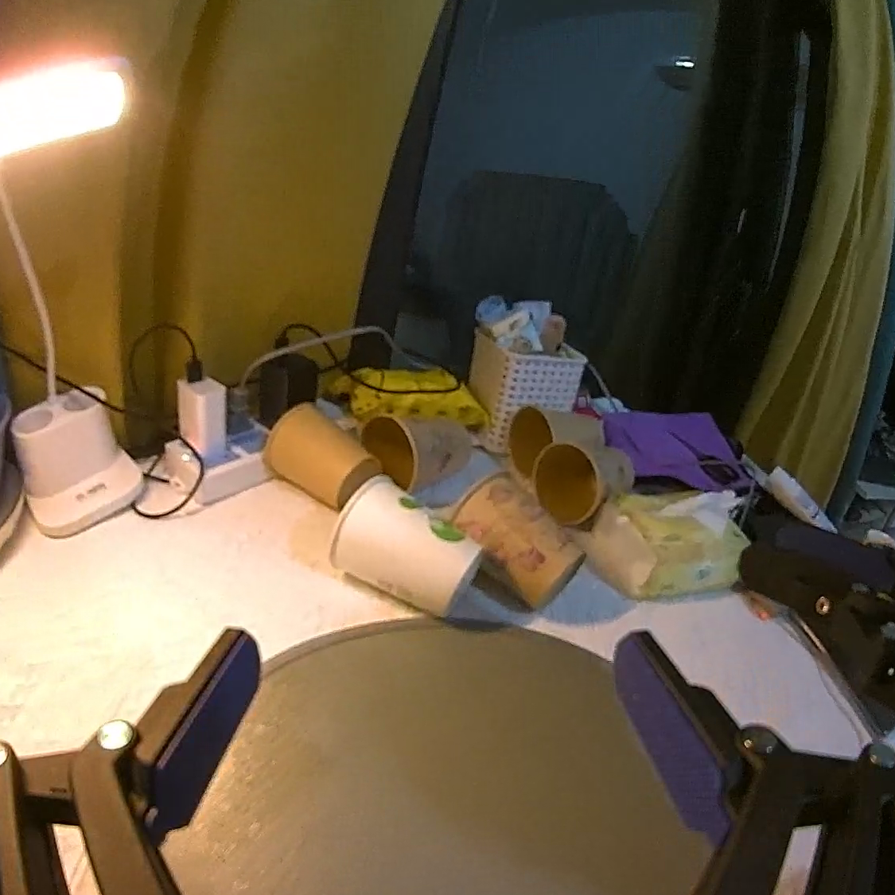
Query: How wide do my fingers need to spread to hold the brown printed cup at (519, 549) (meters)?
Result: roughly 0.051 m
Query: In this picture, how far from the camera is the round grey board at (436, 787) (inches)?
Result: roughly 8.3 in
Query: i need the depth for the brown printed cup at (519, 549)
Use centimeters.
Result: roughly 31.0 cm
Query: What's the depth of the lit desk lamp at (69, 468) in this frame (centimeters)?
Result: roughly 31.3 cm
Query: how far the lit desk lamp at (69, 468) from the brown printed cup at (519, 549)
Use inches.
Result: roughly 13.9 in
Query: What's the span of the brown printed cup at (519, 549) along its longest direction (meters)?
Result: roughly 0.087 m
